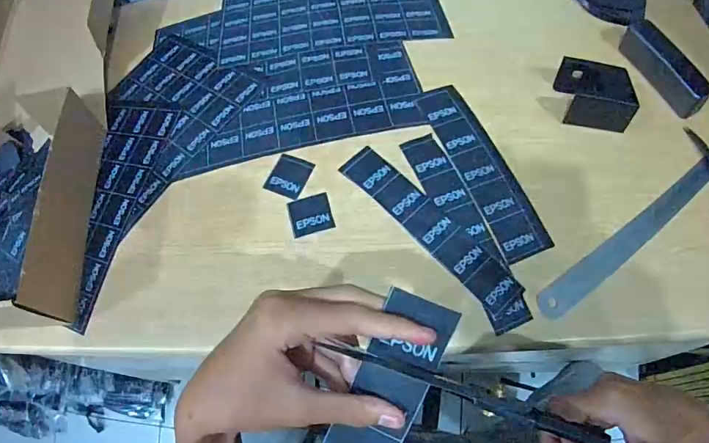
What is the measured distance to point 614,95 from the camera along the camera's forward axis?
0.413 m

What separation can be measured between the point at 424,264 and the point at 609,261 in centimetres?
18.8

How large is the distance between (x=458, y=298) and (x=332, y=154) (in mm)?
191

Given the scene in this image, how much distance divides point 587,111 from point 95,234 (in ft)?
1.803

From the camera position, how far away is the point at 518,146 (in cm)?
44.5

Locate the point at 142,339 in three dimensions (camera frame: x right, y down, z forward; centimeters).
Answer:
(-21.0, 11.1, 39.9)

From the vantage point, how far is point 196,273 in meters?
0.409

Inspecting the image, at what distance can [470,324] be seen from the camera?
37.1cm

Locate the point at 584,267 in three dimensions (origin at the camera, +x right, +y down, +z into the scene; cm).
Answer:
(21.9, 3.4, 38.8)

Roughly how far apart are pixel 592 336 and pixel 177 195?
1.444ft

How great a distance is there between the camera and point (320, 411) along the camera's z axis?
217mm

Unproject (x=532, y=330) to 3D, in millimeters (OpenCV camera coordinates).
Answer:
(160, 89, 368)

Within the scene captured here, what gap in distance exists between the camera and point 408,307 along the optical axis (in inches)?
9.01

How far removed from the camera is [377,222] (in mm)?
419

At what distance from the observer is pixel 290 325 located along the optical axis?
0.714ft

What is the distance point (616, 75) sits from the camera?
16.25 inches

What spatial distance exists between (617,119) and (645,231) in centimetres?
12.1
